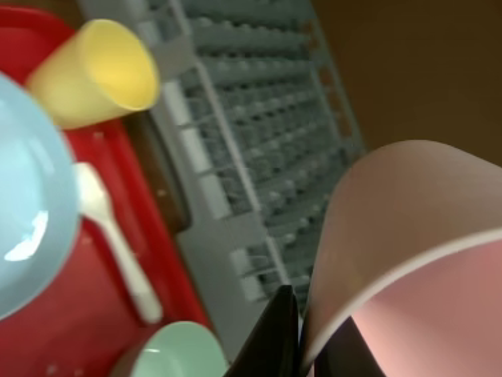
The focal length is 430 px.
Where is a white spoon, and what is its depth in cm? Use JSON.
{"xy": [97, 211], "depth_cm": 36.7}
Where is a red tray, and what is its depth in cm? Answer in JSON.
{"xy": [52, 347], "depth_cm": 30.9}
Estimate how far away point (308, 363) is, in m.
0.069
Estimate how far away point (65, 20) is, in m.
0.416
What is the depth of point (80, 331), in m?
0.330
